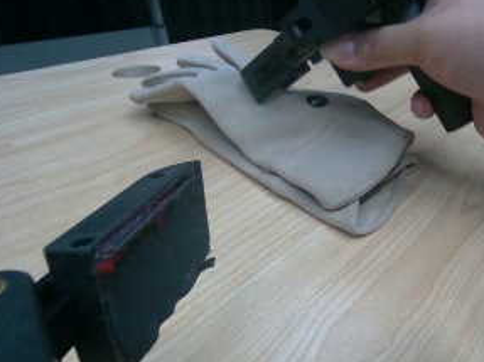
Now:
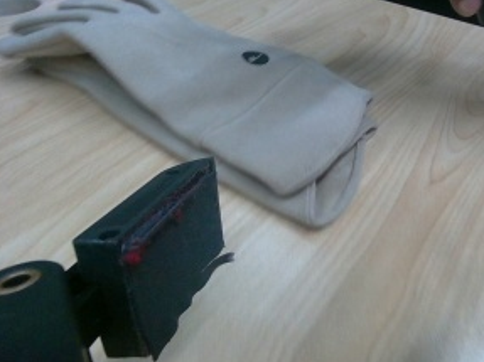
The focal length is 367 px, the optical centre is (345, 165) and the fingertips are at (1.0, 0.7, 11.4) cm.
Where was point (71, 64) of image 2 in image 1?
[180, 109]
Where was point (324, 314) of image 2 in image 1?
[358, 301]
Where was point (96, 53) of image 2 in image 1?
[200, 98]
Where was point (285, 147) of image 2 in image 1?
[336, 171]
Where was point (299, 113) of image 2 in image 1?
[349, 146]
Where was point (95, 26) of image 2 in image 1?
[201, 79]
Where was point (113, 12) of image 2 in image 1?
[214, 70]
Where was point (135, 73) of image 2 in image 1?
[226, 114]
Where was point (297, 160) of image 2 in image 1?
[344, 182]
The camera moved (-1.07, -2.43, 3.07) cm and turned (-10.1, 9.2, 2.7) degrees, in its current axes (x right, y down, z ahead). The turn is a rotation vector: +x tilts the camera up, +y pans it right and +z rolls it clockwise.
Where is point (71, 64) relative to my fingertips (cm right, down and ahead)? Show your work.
Match in image 1: (180, 109)
Lens distortion: small
Corrected for the turn = (180, 109) rotated by (10.1, -9.2, -2.7) degrees = (89, 42)
Disparity in y = 42 - 64 = -22 px
Pixels from centre = 42 - 165 = -123 px
Depth = (focal length * move down - pixels from centre * move ahead) / disparity = (367 * (-2.43) - (-123) * 3.07) / (-22) = (-891.81 - (-377.61)) / (-22) = -514.2 / (-22) = 23.4 cm
Right of the camera ≈ -17.7 cm
Down from the camera ≈ -6.5 cm
From the fingertips = (right, down, depth) - fingertips = (-17.7, -6.5, 23.4) - (1.0, 0.7, 11.4) = (-18.7, -7.2, 12.0) cm
Is that point where the fingertips would close? no
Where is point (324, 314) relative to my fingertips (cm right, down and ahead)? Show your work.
Match in image 1: (358, 301)
Lens distortion: small
Corrected for the turn = (358, 301) rotated by (10.1, -9.2, -2.7) degrees = (304, 232)
Disparity in y = 232 - 314 = -82 px
Pixels from centre = 232 - 165 = 67 px
Depth = (focal length * move down - pixels from centre * move ahead) / disparity = (367 * (-2.43) - 67 * 3.07) / (-82) = (-891.81 - 205.69) / (-82) = -1097.5 / (-82) = 13.4 cm
Right of the camera = (x - centre x) * depth / focal length = (324 - 345) * 13.4 / 367 = -0.8 cm
Down from the camera = (y - centre y) * depth / focal length = (314 - 165) * 13.4 / 367 = 5.4 cm
From the fingertips = (right, down, depth) - fingertips = (-0.8, 5.4, 13.4) - (1.0, 0.7, 11.4) = (-1.8, 4.7, 2.0) cm
Is that point where the fingertips would close? no
